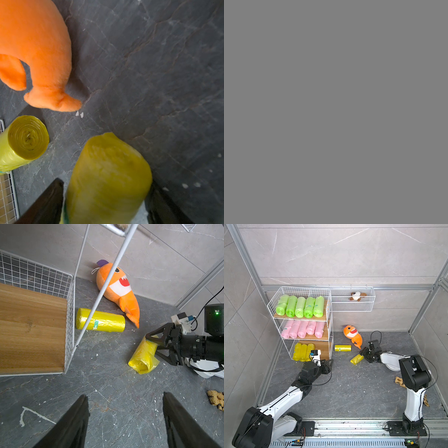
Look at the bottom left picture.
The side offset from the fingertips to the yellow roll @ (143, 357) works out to 0.04 m right.
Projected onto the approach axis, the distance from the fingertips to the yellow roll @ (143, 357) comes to 0.19 m.
